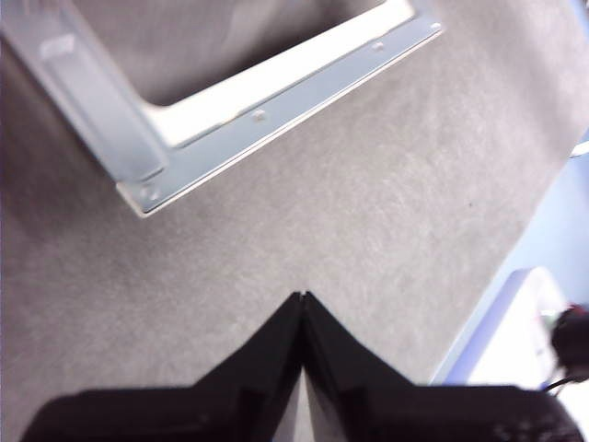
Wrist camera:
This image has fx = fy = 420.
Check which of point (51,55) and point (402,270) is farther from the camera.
point (402,270)
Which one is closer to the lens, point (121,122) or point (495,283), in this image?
point (121,122)
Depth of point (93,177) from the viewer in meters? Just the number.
0.226
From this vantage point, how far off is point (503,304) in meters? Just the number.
0.409
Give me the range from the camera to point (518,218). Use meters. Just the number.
0.437
